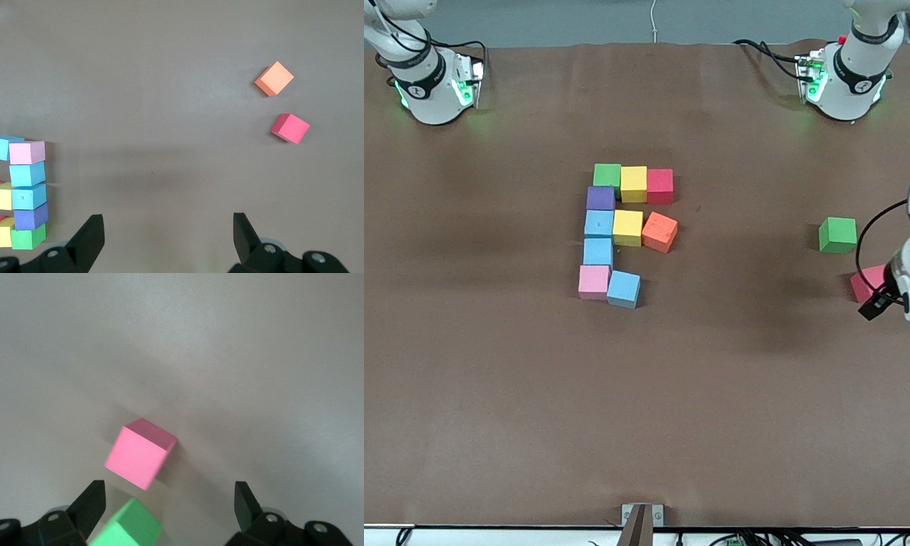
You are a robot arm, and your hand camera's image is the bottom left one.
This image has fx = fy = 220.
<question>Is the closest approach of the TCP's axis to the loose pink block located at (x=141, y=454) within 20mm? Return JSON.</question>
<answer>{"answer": false}</answer>
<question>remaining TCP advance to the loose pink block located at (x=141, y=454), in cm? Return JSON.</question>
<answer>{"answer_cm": 9.7}</answer>
